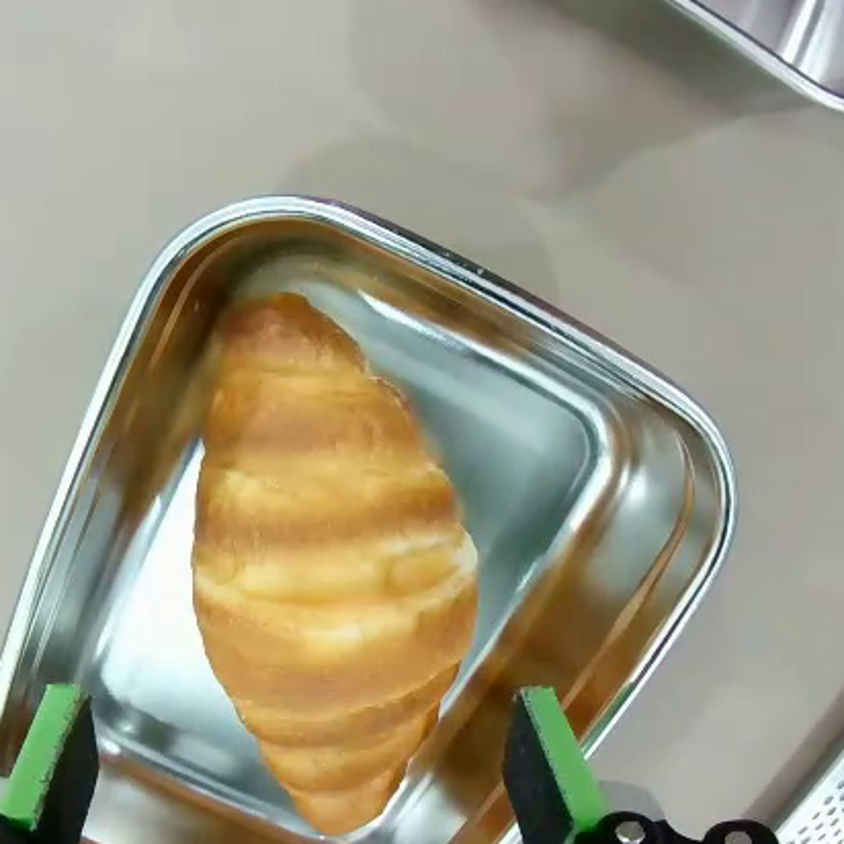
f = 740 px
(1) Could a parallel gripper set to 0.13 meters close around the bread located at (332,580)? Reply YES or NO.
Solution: YES
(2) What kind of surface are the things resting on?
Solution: They are on a plain, light greyish-beige surface.
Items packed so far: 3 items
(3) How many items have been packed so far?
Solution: 3 items
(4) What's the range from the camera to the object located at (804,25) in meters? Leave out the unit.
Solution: 0.139
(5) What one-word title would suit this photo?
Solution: Croissant
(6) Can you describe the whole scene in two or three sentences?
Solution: A golden-brown croissant lies in a shiny metal tray with rounded corners. Two black gripper fingers with green pads reach in from the bottom edge. Parts of other objects, including another metal item and something white with holes, show at the right side.
